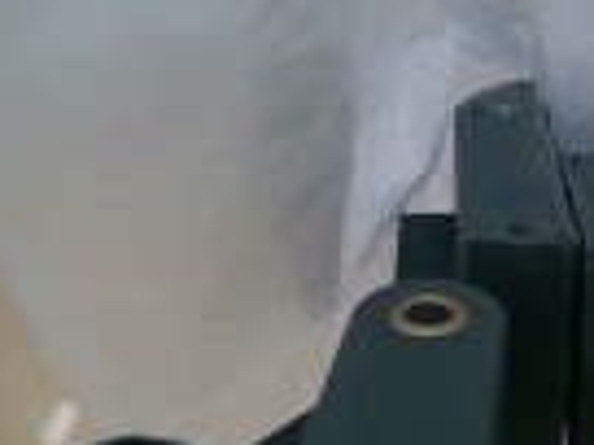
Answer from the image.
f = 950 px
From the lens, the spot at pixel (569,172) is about 3.7 in away.
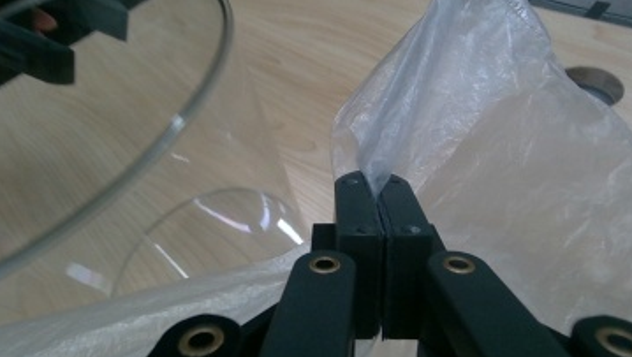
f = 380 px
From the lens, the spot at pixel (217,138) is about 13.4 in away.
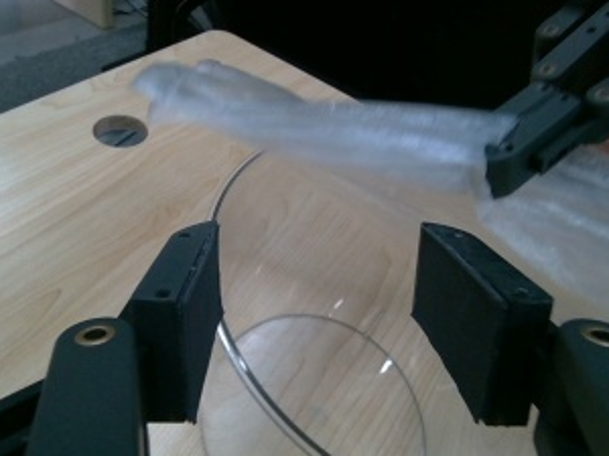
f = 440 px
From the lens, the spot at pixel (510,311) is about 2.7 in away.
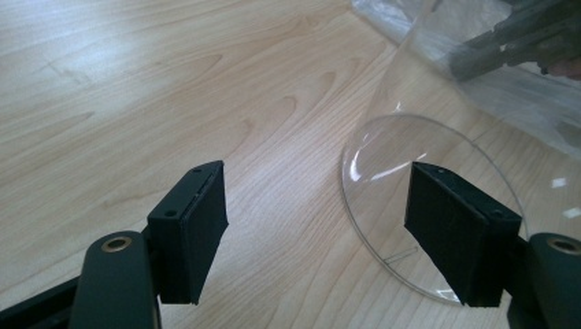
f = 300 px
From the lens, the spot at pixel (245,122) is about 7.8 in away.
